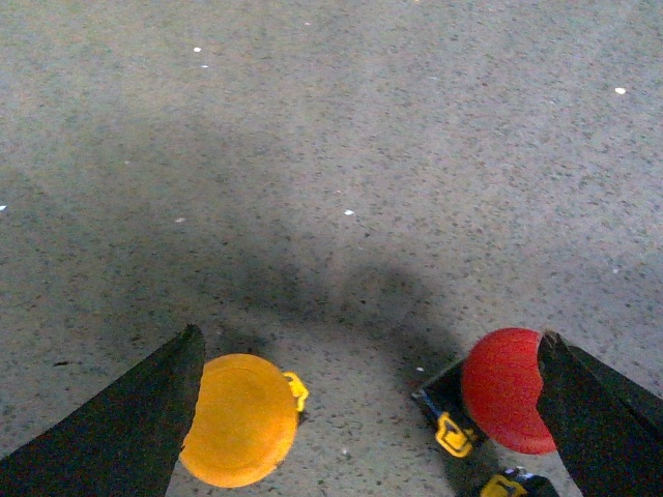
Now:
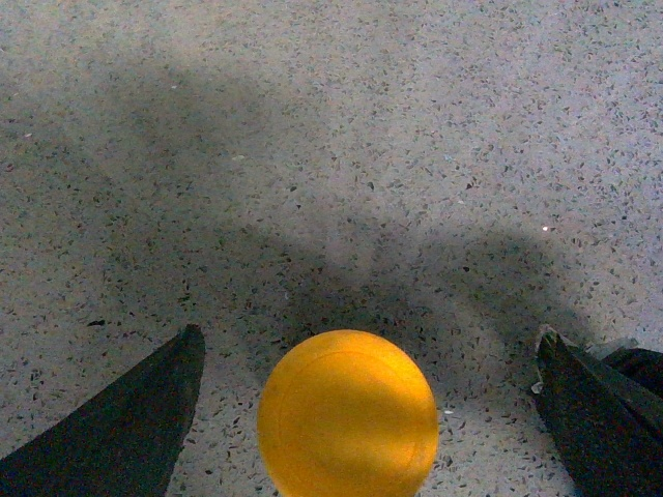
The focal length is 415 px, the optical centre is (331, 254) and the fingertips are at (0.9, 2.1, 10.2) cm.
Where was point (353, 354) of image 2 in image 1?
[239, 370]
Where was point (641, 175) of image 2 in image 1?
[501, 219]
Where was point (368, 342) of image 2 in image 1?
[250, 361]
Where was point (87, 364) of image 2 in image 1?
[52, 399]
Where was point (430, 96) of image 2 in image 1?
[337, 163]
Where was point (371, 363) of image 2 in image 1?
[250, 375]
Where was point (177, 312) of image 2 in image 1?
[129, 350]
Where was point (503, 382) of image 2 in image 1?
[392, 391]
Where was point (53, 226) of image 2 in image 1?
[23, 284]
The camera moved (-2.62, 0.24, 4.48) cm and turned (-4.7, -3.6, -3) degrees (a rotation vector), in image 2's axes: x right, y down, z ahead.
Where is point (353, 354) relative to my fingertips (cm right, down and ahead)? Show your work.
Same point in image 1: (239, 370)
Lens distortion: small
Corrected for the turn = (239, 370) rotated by (4.7, 3.6, 3) degrees = (263, 329)
Parallax in x = 263 - 353 = -90 px
Pixels from centre = 263 - 331 = -68 px
Depth = (focal length * move right - pixels from centre * move ahead) / parallax = (415 * (-2.62) - (-68) * 4.48) / (-90) = (-1087.3 - (-304.64)) / (-90) = -782.66 / (-90) = 8.7 cm
Right of the camera = (x - centre x) * depth / focal length = (353 - 331) * 8.7 / 415 = 0.5 cm
Down from the camera = (y - centre y) * depth / focal length = (354 - 254) * 8.7 / 415 = 2.1 cm
Offset = (right, down, depth) - fingertips = (0.5, 2.1, 8.7) - (0.9, 2.1, 10.2) = (-0.4, 0.0, -1.5) cm
If I closed now, would that point be between the fingertips? yes
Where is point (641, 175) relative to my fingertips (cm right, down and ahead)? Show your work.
Same point in image 1: (501, 219)
Lens distortion: small
Corrected for the turn = (501, 219) rotated by (4.7, 3.6, 3) degrees = (537, 193)
Parallax in x = 537 - 641 = -104 px
Pixels from centre = 537 - 331 = 206 px
Depth = (focal length * move right - pixels from centre * move ahead) / parallax = (415 * (-2.62) - 206 * 4.48) / (-104) = (-1087.3 - 922.88) / (-104) = -2010.18 / (-104) = 19.3 cm
Right of the camera ~ 14.6 cm
Down from the camera ~ -3.7 cm
Offset = (right, down, depth) - fingertips = (14.6, -3.7, 19.3) - (0.9, 2.1, 10.2) = (13.7, -5.8, 9.1) cm
If I closed now, would that point be between the fingertips? no
